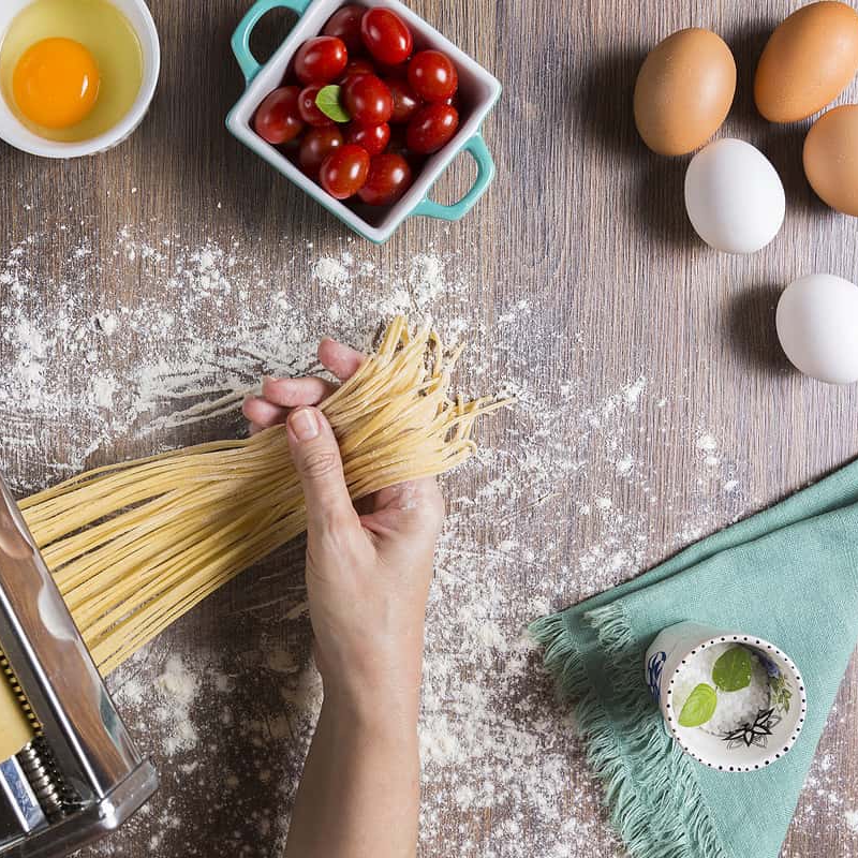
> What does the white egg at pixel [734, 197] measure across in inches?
1.6 inches
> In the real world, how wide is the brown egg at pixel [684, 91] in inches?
1.6 inches
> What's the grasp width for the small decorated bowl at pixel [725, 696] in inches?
2.8 inches
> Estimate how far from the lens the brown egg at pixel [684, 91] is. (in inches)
19.7 inches
